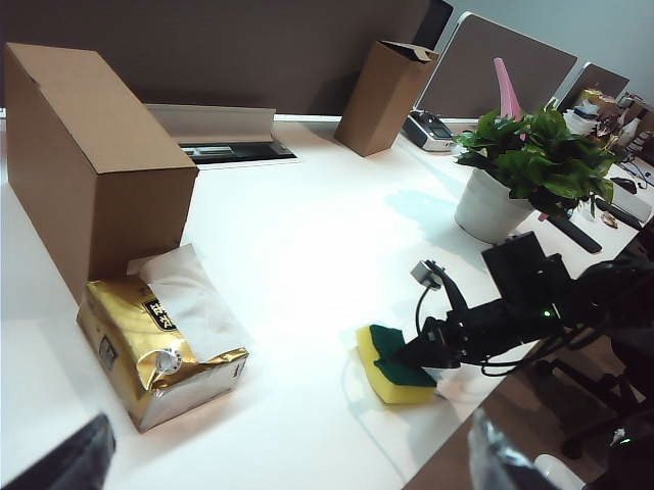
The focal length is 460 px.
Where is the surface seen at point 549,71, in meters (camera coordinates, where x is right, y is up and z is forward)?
(0.900, 0.737, 1.968)

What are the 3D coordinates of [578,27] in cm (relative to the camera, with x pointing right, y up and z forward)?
(170.3, 153.9, 326.3)

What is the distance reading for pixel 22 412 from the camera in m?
0.376

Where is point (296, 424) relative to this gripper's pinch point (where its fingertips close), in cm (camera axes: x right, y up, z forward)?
(-3.0, -14.2, 37.4)

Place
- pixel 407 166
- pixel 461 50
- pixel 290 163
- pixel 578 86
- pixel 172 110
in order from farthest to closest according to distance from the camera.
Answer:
pixel 578 86
pixel 461 50
pixel 407 166
pixel 290 163
pixel 172 110

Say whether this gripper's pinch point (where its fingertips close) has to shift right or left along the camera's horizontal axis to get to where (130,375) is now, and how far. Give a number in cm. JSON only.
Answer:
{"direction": "left", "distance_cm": 16.4}

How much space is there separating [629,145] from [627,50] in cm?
76.8

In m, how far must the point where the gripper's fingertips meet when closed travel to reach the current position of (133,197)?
0.366

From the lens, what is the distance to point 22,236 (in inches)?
20.35

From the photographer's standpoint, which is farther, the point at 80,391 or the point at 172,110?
the point at 172,110

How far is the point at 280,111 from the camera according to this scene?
1027 mm

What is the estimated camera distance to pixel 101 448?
0.291 ft

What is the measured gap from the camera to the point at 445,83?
147.3 cm

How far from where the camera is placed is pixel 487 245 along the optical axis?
996 millimetres

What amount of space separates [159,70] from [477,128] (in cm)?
60.1

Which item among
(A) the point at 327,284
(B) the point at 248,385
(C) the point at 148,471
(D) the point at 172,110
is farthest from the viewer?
(D) the point at 172,110

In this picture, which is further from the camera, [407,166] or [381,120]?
[407,166]

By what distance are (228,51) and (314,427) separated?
2.171 feet

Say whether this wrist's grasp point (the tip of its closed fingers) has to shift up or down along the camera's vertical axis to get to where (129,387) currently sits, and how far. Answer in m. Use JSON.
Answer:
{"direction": "down", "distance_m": 0.082}

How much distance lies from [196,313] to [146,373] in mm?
76

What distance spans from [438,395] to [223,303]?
0.962 ft

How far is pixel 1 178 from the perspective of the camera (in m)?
0.574

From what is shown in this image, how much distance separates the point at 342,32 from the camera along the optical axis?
98.6 cm

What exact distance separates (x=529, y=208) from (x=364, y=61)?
0.515 m

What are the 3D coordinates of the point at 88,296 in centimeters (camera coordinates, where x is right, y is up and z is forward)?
(-22.8, -4.7, 43.1)

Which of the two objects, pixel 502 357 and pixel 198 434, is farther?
pixel 502 357

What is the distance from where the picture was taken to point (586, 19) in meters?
3.222
